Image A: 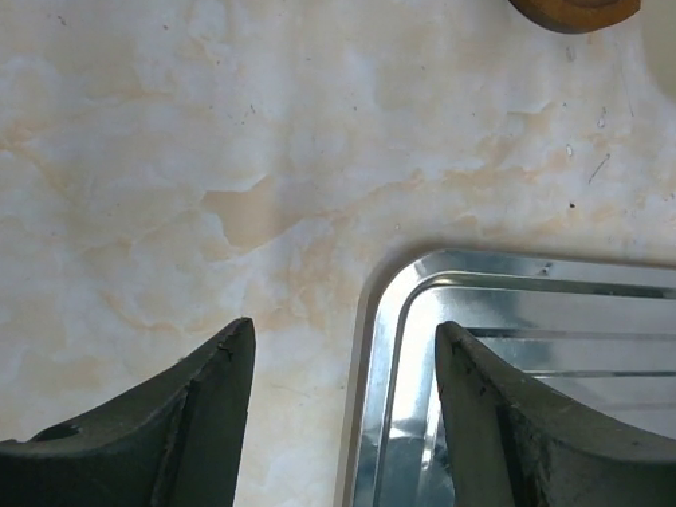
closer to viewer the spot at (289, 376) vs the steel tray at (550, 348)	The spot at (289, 376)
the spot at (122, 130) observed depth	20.6 cm
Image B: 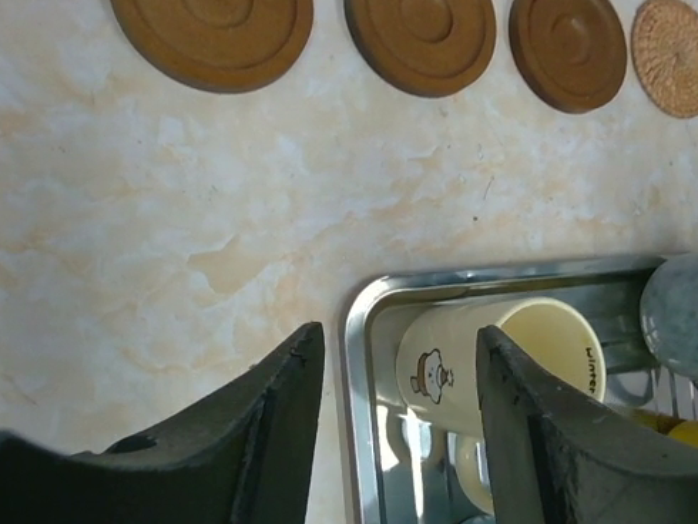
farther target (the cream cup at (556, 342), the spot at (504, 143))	The spot at (504, 143)
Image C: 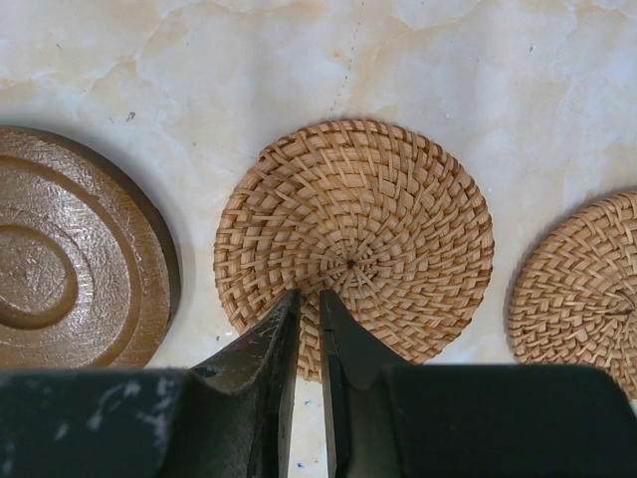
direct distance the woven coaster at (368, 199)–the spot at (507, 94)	6.1 cm
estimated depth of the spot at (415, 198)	14.0 cm
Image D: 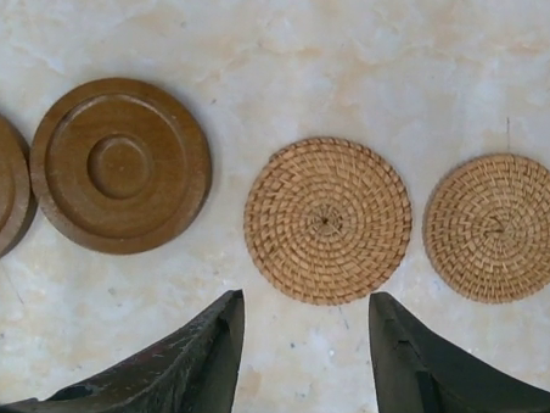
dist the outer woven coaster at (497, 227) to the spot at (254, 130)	16.8 cm
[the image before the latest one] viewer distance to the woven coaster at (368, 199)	13.9 cm
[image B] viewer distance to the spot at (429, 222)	36.3 cm
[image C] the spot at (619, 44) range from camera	13.3 cm
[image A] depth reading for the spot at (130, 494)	6.6 cm
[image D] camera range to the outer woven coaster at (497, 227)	29.6 cm
